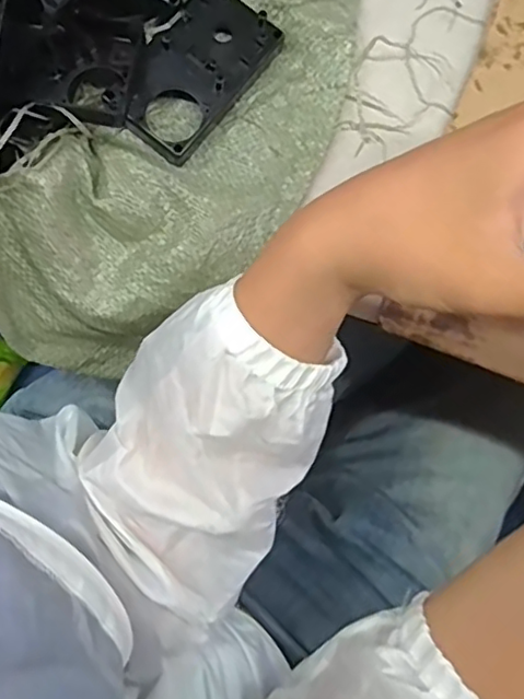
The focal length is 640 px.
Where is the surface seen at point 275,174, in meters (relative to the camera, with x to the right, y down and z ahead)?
(0.007, -0.103, 0.366)

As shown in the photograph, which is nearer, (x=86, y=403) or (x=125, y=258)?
(x=125, y=258)

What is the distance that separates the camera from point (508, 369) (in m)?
0.363

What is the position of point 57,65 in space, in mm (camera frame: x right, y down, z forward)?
(-115, -160, 337)

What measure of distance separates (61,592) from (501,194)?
23.7 centimetres

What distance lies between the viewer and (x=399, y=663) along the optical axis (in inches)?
13.14

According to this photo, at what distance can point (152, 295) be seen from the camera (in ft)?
1.182

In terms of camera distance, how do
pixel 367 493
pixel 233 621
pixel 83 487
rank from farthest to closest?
pixel 367 493 > pixel 233 621 > pixel 83 487

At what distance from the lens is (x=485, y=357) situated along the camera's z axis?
14.24 inches

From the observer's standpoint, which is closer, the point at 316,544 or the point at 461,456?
the point at 316,544

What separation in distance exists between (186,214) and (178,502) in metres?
0.153

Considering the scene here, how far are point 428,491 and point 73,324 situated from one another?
0.299m

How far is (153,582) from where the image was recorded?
0.345 metres

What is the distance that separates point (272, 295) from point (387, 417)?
30.8cm

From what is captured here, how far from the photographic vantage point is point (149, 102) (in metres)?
0.354

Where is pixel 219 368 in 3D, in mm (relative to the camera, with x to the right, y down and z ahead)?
(-20, 8, 300)

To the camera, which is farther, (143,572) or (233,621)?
(233,621)

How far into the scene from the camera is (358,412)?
0.591 metres

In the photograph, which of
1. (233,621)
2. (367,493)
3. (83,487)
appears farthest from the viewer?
(367,493)

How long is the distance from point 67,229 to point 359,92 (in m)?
0.188

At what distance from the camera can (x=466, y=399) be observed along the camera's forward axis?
0.546 metres

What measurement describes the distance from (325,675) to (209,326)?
207 mm

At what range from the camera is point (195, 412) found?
30.1 cm
